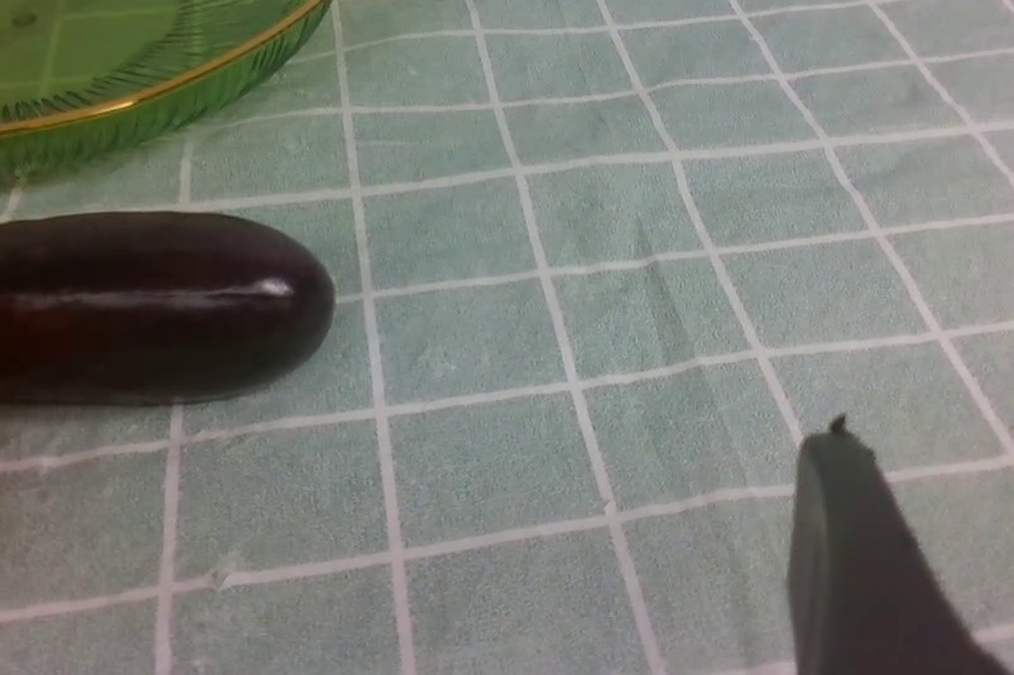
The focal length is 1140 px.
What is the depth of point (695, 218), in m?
0.332
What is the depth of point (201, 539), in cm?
25.2
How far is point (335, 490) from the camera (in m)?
0.262
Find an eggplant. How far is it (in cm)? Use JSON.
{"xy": [91, 304], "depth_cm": 25.8}
